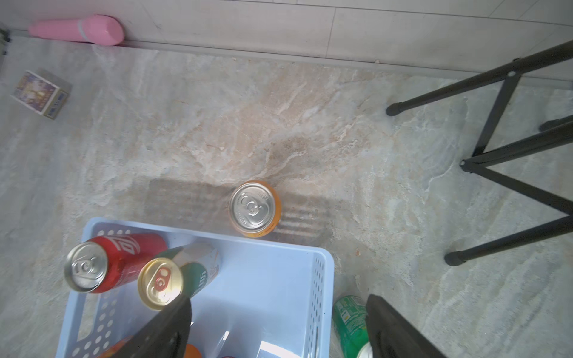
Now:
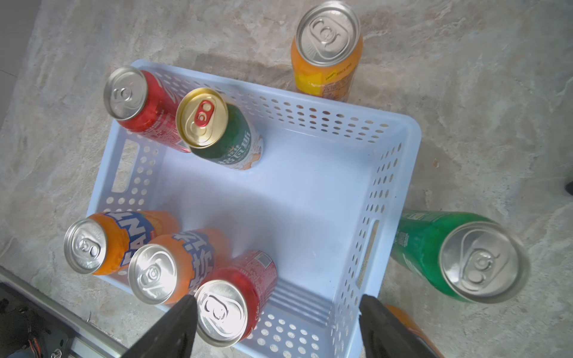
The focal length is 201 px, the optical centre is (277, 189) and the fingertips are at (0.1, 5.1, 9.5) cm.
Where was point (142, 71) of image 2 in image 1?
[99, 240]
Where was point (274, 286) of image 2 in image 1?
out of view
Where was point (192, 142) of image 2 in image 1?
[154, 304]
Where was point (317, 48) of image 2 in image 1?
[246, 218]
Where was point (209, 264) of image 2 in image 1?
out of view
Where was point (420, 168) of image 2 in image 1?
[347, 258]
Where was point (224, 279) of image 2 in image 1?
out of view
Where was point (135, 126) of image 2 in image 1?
[99, 290]
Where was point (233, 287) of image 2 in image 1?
out of view
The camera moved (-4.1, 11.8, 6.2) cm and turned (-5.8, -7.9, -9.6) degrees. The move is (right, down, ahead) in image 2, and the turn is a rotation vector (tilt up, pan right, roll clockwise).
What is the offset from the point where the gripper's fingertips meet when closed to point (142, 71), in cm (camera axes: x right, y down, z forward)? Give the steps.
Match in image 1: (99, 240)
Lens distortion: small, but non-square pixels can throw off triangulation
Depth ~ 21.4 cm
Right of the camera ~ -14.4 cm
Down from the camera ~ -11.7 cm
Offset = (right, down, depth) - fingertips = (-14.4, -11.7, 21.4) - (0.1, 5.1, 9.5) = (-14.5, -16.8, 11.9) cm
If I closed now, would that point be between the fingertips? no
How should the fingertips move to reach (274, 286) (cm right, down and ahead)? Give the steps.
Match in image 1: out of view, so can't triangulate
Depth ~ 26.4 cm
Right of the camera ~ -0.4 cm
Down from the camera ~ 11.8 cm
Offset = (right, down, depth) - fingertips = (-0.4, 11.8, 26.4) - (0.1, 5.1, 9.5) = (-0.5, 6.7, 16.9) cm
If I closed now, would that point be between the fingertips? no
